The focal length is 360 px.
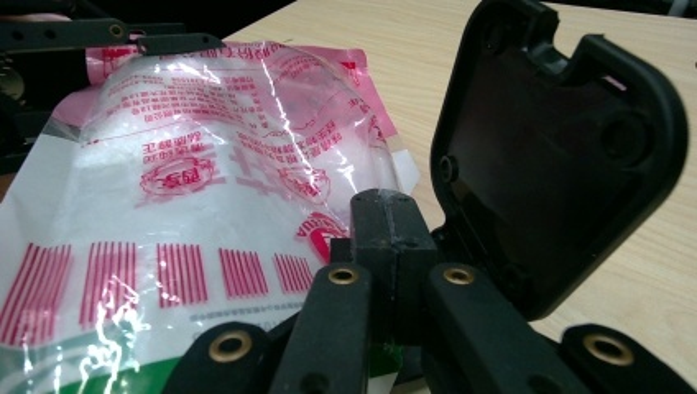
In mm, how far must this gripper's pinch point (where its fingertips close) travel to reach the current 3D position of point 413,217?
20

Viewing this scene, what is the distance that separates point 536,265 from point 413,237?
3.6cm

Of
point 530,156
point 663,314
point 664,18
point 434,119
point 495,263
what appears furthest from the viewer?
point 664,18

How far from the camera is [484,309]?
62 millimetres

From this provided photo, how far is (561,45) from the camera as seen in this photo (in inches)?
14.40

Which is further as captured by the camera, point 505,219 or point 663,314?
point 663,314

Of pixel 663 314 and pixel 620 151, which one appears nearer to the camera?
pixel 620 151

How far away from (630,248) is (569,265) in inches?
6.67

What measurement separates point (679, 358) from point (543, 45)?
0.18m

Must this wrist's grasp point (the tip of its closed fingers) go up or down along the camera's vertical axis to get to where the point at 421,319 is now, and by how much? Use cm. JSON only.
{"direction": "down", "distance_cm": 2.1}

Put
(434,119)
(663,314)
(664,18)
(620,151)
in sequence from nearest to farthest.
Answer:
1. (620,151)
2. (663,314)
3. (434,119)
4. (664,18)

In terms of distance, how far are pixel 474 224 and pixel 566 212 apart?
0.04 metres

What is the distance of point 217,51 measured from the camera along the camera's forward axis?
167mm

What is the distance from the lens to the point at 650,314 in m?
0.18

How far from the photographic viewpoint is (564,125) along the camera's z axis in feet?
0.26

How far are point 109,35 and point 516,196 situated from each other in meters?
0.18

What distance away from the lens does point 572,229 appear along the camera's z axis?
0.08 metres

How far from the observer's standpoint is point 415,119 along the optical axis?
323mm

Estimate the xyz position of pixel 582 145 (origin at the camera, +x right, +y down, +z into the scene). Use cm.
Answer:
(4.9, -1.1, 7.4)

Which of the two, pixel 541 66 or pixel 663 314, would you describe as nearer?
pixel 541 66

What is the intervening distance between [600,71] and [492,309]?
0.05m

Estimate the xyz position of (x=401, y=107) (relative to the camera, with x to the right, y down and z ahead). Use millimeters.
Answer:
(51, -84, 338)

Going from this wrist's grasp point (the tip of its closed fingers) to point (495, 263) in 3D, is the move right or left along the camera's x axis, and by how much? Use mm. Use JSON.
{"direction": "right", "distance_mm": 37}

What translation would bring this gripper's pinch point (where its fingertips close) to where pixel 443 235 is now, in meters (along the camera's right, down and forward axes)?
(0.027, 0.008, 0.023)

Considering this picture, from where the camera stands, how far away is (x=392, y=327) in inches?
3.24

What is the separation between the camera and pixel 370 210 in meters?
0.10

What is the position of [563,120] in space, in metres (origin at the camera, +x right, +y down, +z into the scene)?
(0.048, -0.017, 0.079)
